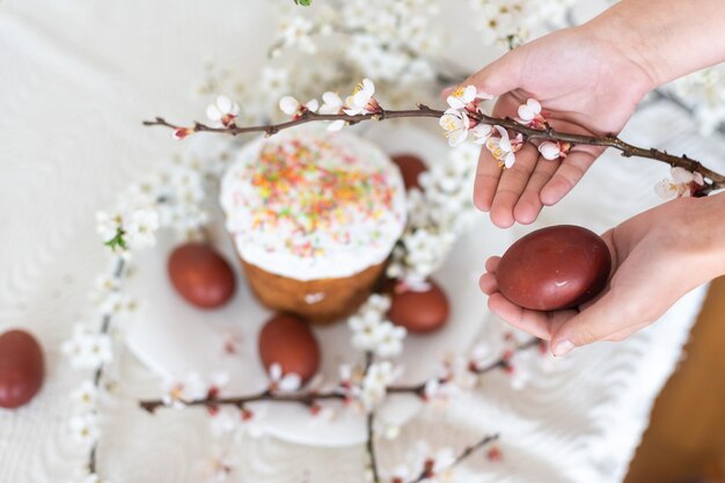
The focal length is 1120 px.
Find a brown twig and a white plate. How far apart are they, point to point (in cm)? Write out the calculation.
Brown twig: at (313, 394), depth ≈ 69.7 cm
White plate: at (242, 321), depth ≈ 74.9 cm
Difference across the image ≈ 6.5 cm
Depth difference = 74.9 − 69.7 = 5.2 cm
Straight-line distance = √(difference across the image² + depth difference²) = √(6.5² + 5.2²) = 8.3 cm
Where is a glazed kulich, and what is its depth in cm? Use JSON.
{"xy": [314, 219], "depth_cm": 67.1}
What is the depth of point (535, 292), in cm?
58.2
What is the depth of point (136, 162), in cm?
79.0
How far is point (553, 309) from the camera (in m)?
0.593
